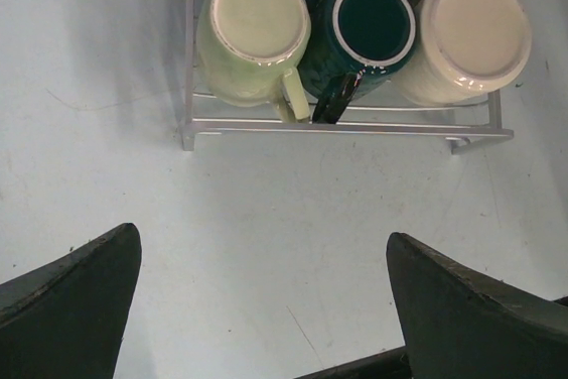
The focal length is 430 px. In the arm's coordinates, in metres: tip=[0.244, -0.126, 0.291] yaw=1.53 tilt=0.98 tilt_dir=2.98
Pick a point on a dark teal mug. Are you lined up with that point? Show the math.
Dark teal mug: at (359, 51)
Spot straight below the gripper: (214, 232)
Offset right in the picture ≈ 0.102 m
Offset up in the picture ≈ 0.138 m
Picture right, in the arm's axes = (cos(yaw), sin(yaw)) = (cos(1.53), sin(1.53)) = (0.041, 0.999)
Picture up, in the arm's axes = (-sin(yaw), cos(yaw)) = (-0.999, 0.041)
Move = offset right × picture right + offset up × picture up = 0.102 × (0.041, 0.999) + 0.138 × (-0.999, 0.041) = (-0.134, 0.108) m
Target = tip + move = (0.244, -0.126) + (-0.134, 0.108) = (0.110, -0.018) m
Length of the move = √((-0.134)² + 0.108²) = 0.172 m
Lined up (within 0.02 m)? 0.172 ≥ 0.02, so no
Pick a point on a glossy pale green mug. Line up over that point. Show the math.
Glossy pale green mug: at (252, 37)
Spot straight below the gripper: (214, 232)
Offset right in the picture ≈ 0.018 m
Offset up in the picture ≈ 0.142 m
Picture right, in the arm's axes = (cos(yaw), sin(yaw)) = (cos(1.53), sin(1.53)) = (0.041, 0.999)
Picture up, in the arm's axes = (-sin(yaw), cos(yaw)) = (-0.999, 0.041)
Move = offset right × picture right + offset up × picture up = 0.018 × (0.041, 0.999) + 0.142 × (-0.999, 0.041) = (-0.141, 0.024) m
Target = tip + move = (0.244, -0.126) + (-0.141, 0.024) = (0.103, -0.102) m
Length of the move = √((-0.141)² + 0.024²) = 0.143 m
Lined up before moving (within 0.02 m)? 0.143 ≥ 0.02, so no
